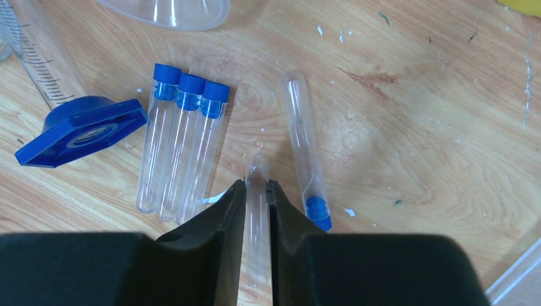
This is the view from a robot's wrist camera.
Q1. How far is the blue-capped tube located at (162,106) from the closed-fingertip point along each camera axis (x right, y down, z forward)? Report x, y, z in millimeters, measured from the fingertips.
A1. (-49, -43, -7)

